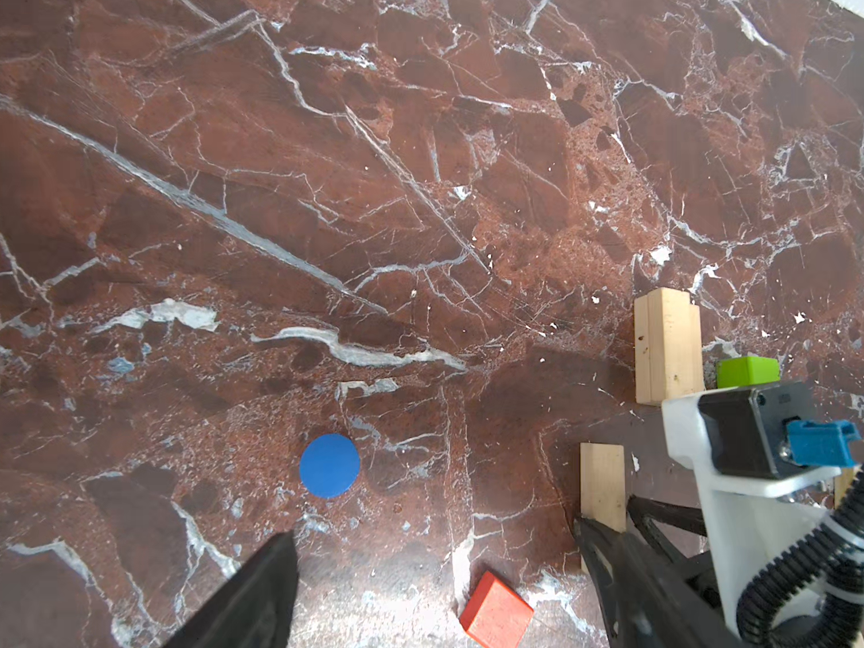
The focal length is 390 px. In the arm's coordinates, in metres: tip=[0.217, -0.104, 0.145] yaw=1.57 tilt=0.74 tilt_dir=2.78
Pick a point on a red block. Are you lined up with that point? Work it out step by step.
Red block: at (497, 615)
Spot straight below the gripper: (380, 486)
Error right in the image ≈ 0.065 m
Error up in the image ≈ -0.065 m
Image right, in the arm's axes = (cos(yaw), sin(yaw)) = (cos(1.57), sin(1.57)) = (0.001, 1.000)
Image up, in the arm's axes = (-sin(yaw), cos(yaw)) = (-1.000, 0.001)
Move = error right × image right + error up × image up = 0.065 × (0.001, 1.000) + (-0.065) × (-1.000, 0.001) = (0.065, 0.065) m
Target = tip + move = (0.217, -0.104) + (0.065, 0.065) = (0.282, -0.039) m
Length of the move = √(0.065² + 0.065²) = 0.092 m
Lined up (within 0.02 m)? 0.092 ≥ 0.02, so no
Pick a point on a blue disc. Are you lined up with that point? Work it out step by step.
Blue disc: at (329, 460)
Spot straight below the gripper: (380, 486)
Error right in the image ≈ -0.029 m
Error up in the image ≈ 0.016 m
Image right, in the arm's axes = (cos(yaw), sin(yaw)) = (cos(1.57), sin(1.57)) = (0.001, 1.000)
Image up, in the arm's axes = (-sin(yaw), cos(yaw)) = (-1.000, 0.001)
Move = error right × image right + error up × image up = -0.029 × (0.001, 1.000) + 0.016 × (-1.000, 0.001) = (-0.016, -0.029) m
Target = tip + move = (0.217, -0.104) + (-0.016, -0.029) = (0.201, -0.133) m
Length of the move = √((-0.016)² + (-0.029)²) = 0.033 m
Lined up (within 0.02 m)? 0.033 ≥ 0.02, so no
